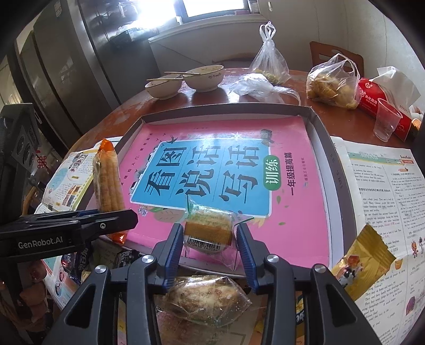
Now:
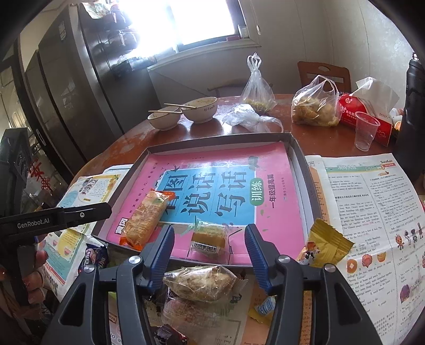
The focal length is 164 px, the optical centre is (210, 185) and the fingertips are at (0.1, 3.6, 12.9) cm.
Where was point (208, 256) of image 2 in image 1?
[208, 255]
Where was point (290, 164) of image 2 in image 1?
[310, 142]
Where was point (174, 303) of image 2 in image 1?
[164, 318]
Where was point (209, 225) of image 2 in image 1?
[209, 211]
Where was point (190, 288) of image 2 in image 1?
[184, 308]
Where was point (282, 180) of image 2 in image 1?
[302, 160]
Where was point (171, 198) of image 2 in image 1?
[165, 176]
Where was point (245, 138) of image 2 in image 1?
[257, 108]
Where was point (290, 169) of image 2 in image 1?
[311, 149]
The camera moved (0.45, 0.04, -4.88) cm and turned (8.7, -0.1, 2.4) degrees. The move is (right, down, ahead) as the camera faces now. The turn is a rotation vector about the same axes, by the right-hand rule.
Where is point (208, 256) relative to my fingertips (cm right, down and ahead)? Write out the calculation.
Same point in image 1: (208, 255)
Lens distortion: small
Corrected for the turn = (208, 255) rotated by (-8.7, 0.1, -2.4) degrees = (212, 287)
Parallax in y = 287 - 256 = 31 px
Pixels from centre = 287 - 185 = 102 px
Depth = (focal length * move down - pixels from centre * move ahead) / parallax = (164 * 0.04 - 102 * (-4.88)) / 31 = (6.56 - (-497.76)) / 31 = 504.32 / 31 = 16.3 cm
Right of the camera ≈ -0.3 cm
Down from the camera ≈ 7.6 cm
From the fingertips = (right, down, depth) - fingertips = (-0.3, 7.6, 16.3) - (0.1, 3.6, 12.9) = (-0.4, 4.0, 3.4) cm
Between the fingers? no
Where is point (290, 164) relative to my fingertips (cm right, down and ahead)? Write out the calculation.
Same point in image 1: (310, 142)
Lens distortion: too large to triangulate
Estimated depth ≈ 24.0 cm
Right of the camera ≈ 12.9 cm
Down from the camera ≈ -3.5 cm
From the fingertips = (right, down, depth) - fingertips = (12.9, -3.5, 24.0) - (0.1, 3.6, 12.9) = (12.8, -7.1, 11.1) cm
Between the fingers? no
